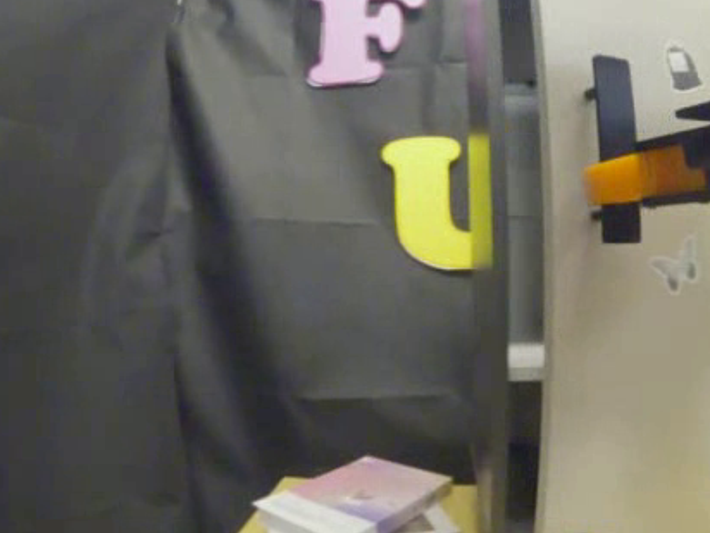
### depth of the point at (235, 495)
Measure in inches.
The depth of the point at (235, 495) is 45.3 inches.

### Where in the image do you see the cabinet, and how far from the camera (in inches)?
(497, 223), 19.2 inches

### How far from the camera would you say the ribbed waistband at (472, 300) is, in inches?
I can't answer that: there isn't a ribbed waistband in the photo.

